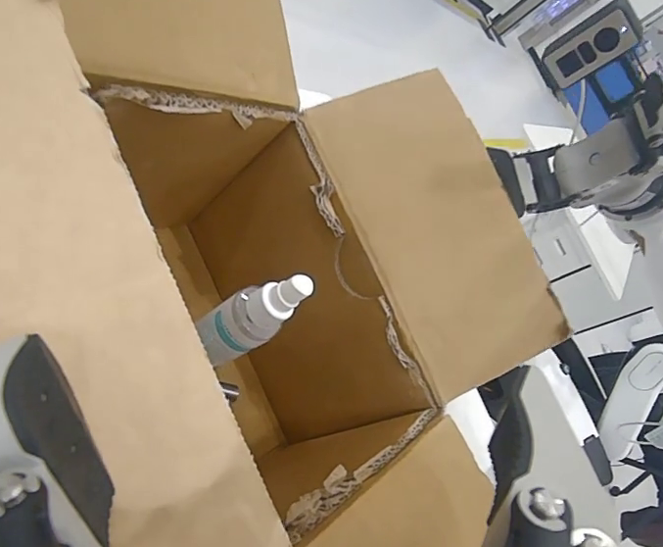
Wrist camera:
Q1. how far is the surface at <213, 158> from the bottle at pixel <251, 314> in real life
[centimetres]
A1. Straight line: 11.3 cm.

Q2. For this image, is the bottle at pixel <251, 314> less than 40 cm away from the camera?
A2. yes

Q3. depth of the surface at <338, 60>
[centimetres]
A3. Close to 239.0 cm.

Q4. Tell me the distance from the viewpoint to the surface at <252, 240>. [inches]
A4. The depth is 14.9 in.

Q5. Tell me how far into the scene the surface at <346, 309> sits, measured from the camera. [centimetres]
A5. Around 34.2 cm.

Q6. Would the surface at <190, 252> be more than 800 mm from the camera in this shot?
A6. no

